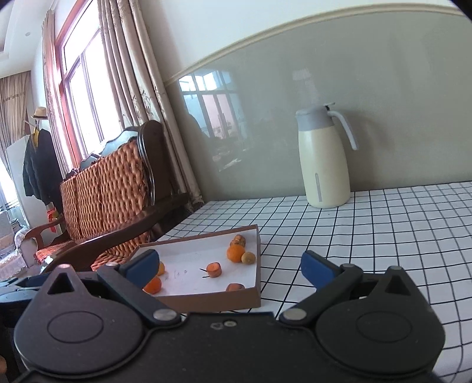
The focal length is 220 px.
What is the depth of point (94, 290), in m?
0.073
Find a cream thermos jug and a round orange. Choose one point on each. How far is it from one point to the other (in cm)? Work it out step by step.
Cream thermos jug: at (323, 162), depth ≈ 51.9 cm
Round orange: at (235, 252), depth ≈ 44.7 cm
Gap in the image plane ≈ 30.3 cm
Depth gap = 51.9 - 44.7 = 7.2 cm
Distance = √(gap in the image plane² + depth gap²) = √(30.3² + 7.2²) = 31.1 cm
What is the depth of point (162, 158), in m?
0.869
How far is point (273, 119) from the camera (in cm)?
68.1
